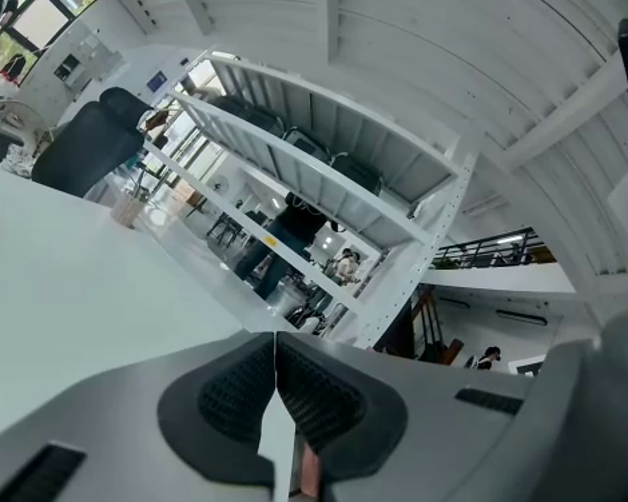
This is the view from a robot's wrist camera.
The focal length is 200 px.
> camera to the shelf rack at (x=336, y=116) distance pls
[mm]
That's 1210 millimeters.
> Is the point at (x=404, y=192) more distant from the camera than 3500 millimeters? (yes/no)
no
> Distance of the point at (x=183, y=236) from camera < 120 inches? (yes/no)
yes
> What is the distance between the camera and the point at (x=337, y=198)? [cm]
Estimated at 127.3 centimeters.
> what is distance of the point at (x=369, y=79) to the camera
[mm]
It's roughly 1702 millimeters from the lens.
